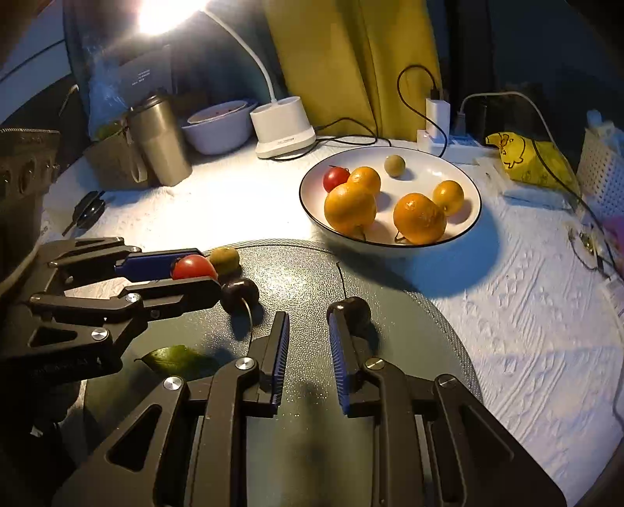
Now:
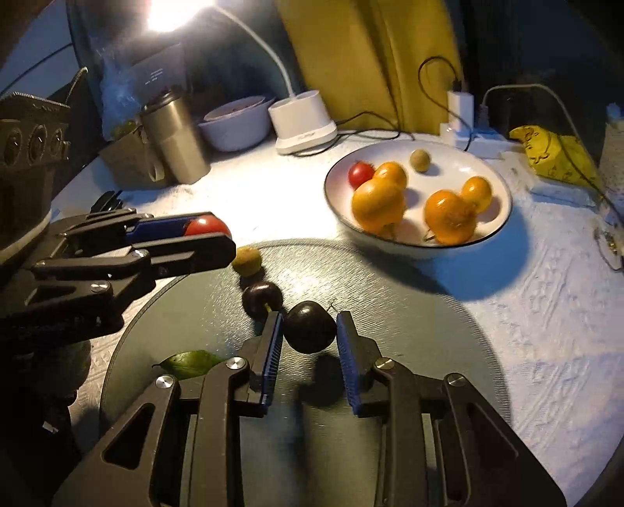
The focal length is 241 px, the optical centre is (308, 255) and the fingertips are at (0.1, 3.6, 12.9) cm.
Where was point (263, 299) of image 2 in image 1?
[239, 295]
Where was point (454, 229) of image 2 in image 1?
[423, 230]
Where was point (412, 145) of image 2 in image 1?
[387, 151]
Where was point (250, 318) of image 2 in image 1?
[227, 313]
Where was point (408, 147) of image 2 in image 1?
[383, 153]
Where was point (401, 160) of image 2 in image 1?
[376, 165]
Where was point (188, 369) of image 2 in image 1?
[169, 363]
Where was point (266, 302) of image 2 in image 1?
[242, 297]
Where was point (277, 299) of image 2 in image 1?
[254, 295]
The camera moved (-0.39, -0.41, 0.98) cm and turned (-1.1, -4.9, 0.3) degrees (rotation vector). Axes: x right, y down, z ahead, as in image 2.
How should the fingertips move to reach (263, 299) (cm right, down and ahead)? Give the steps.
Same point in image 1: (239, 295)
Lens distortion: small
Without the rotation = (239, 295) rotated by (1.1, 4.9, -0.3) degrees = (261, 290)
Shift in y = 290 - 299 = -9 px, too small to triangulate
Depth ≈ 15.1 cm
Right of the camera = (x - centre x) * depth / focal length = (263 - 308) * 15.1 / 241 = -2.8 cm
Down from the camera = (y - centre y) * depth / focal length = (299 - 255) * 15.1 / 241 = 2.8 cm
From the fingertips = (right, down, depth) - fingertips = (-2.8, 2.8, 15.1) - (0.1, 3.6, 12.9) = (-2.9, -0.8, 2.2) cm
Between the fingers? no
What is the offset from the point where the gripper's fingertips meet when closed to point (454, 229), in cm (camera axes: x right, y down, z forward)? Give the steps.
Same point in image 1: (423, 230)
Lens distortion: too large to triangulate
Depth ≈ 14.1 cm
Right of the camera ≈ 9.9 cm
Down from the camera ≈ -1.7 cm
From the fingertips = (right, down, depth) - fingertips = (9.9, -1.7, 14.1) - (0.1, 3.6, 12.9) = (9.8, -5.3, 1.2) cm
Between the fingers? no
